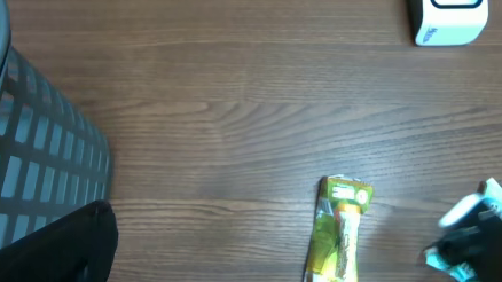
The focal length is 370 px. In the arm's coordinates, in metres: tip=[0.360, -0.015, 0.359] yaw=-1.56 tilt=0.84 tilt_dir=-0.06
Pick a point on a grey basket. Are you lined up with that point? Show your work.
Grey basket: pixel (24, 162)
Going straight down, the gripper lands at: (280, 235)
Error right in the image ≈ -0.185 m
Error up in the image ≈ 0.044 m
Image right, in the arm's axes = (cos(yaw), sin(yaw)) = (cos(-1.56), sin(-1.56)) = (0.011, -1.000)
Image up, in the arm's axes = (-sin(yaw), cos(yaw)) = (1.000, 0.011)
Move = error right · image right + error up · image up = -0.185 · (0.011, -1.000) + 0.044 · (1.000, 0.011) = (0.042, 0.185) m
New position = tip + move = (0.360, -0.015) + (0.042, 0.185) = (0.402, 0.170) m
Distance to move = √(0.042² + 0.185²) = 0.190 m
Lined up (within 0.02 m)? 0.190 ≥ 0.02, so no
